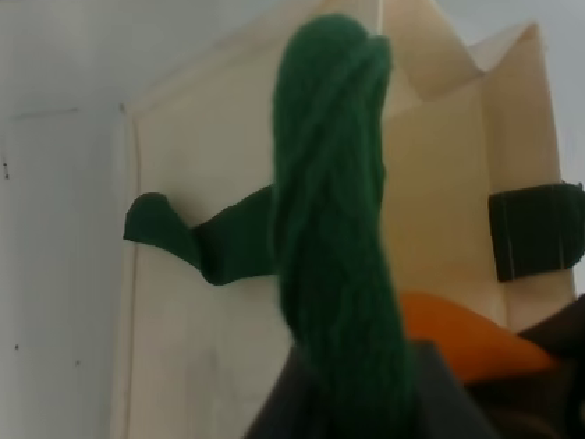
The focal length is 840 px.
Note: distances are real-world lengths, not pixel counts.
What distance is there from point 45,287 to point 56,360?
41 millimetres

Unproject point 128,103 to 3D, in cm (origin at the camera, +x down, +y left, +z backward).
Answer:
(-6.9, 9.7, -50.7)

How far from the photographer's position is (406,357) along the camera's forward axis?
10.1cm

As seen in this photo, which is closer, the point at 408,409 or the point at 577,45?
the point at 408,409

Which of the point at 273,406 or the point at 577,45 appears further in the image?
the point at 577,45

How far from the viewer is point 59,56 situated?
517 millimetres

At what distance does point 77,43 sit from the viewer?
52.0 centimetres

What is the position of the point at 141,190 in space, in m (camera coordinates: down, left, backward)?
(-0.017, 0.085, -0.483)

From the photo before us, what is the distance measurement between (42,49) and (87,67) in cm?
2.8

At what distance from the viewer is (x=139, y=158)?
49.1 centimetres

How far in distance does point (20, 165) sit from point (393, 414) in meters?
0.44

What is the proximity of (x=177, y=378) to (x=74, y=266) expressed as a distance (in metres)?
0.09

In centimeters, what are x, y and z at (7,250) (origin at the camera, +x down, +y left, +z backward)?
(1.7, 16.0, -49.0)

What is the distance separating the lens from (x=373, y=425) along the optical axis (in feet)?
0.32

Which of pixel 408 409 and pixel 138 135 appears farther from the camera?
pixel 138 135

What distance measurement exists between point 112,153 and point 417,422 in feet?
1.42

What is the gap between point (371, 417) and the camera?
0.10 metres

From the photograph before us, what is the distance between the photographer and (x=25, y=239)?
0.49 m

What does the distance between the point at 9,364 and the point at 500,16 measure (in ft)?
1.22

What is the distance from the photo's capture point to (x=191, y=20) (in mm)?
531

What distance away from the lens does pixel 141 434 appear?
1.516 feet
